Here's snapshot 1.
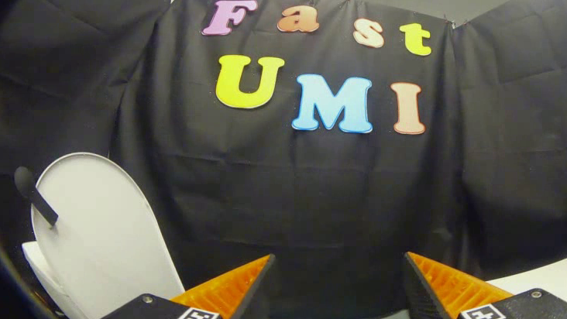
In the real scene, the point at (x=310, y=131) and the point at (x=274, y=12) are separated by 80cm, point to point.
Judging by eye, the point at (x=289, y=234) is 108cm from the camera.
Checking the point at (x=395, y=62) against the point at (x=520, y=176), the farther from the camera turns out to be the point at (x=395, y=62).
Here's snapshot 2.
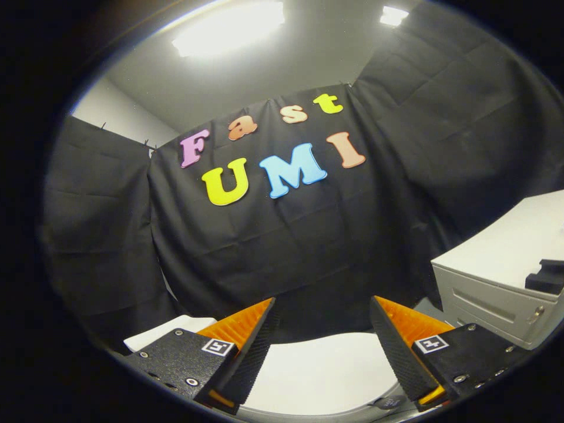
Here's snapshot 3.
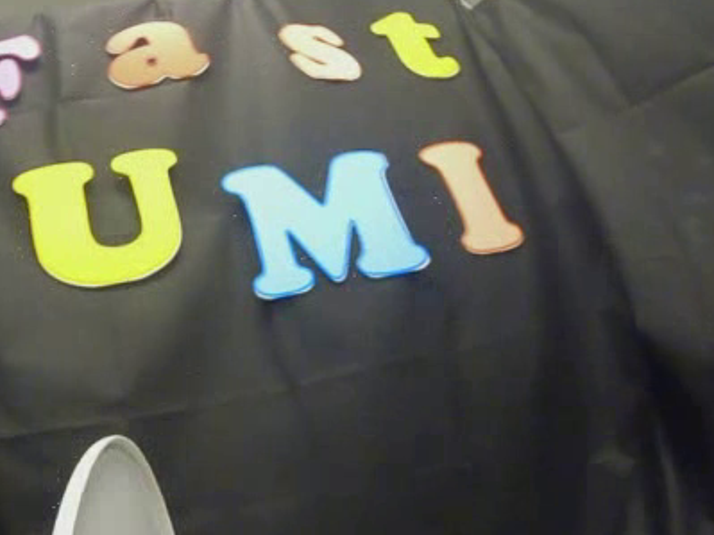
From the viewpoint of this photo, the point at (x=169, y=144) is 113cm away.
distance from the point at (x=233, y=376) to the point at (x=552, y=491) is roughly 76cm
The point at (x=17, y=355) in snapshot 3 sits 86cm from the camera.
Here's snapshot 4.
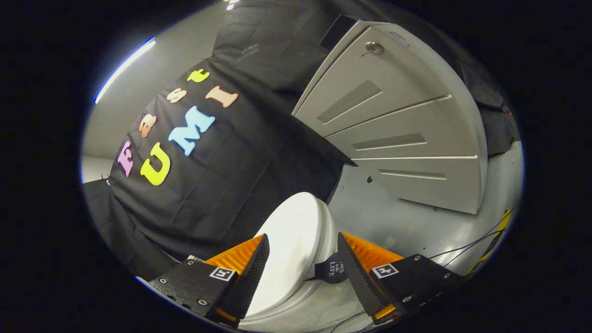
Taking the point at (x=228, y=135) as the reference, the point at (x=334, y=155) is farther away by 31cm.
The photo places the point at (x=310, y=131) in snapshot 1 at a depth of 110cm.
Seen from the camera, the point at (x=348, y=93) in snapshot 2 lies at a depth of 121cm.
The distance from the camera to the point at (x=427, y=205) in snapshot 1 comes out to 103cm.
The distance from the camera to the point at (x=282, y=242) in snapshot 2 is 108cm.
